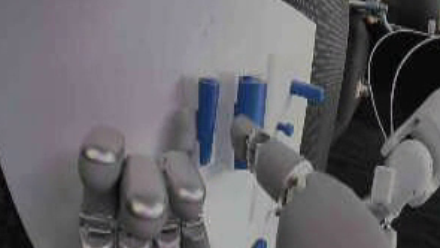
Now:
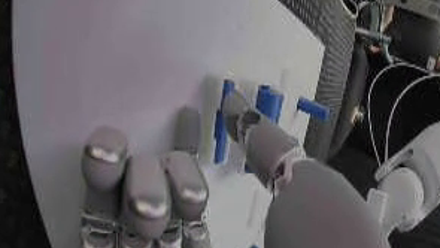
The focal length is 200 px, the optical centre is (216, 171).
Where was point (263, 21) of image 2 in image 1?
[245, 11]
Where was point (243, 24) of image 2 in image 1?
[224, 18]
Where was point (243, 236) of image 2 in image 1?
[246, 233]
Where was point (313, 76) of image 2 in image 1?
[307, 57]
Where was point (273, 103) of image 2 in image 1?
[256, 93]
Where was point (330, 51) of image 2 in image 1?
[325, 29]
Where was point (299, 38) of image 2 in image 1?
[287, 21]
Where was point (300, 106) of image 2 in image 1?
[294, 91]
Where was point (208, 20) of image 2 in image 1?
[184, 22]
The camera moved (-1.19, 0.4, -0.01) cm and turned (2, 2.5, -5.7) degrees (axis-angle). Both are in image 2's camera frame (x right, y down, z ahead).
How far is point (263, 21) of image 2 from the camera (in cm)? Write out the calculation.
In image 1: (245, 11)
Lens distortion: too large to triangulate
Estimated depth ≈ 15.0 cm
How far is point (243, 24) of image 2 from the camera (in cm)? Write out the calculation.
In image 1: (224, 18)
Lens distortion: too large to triangulate
Estimated depth ≈ 13.5 cm
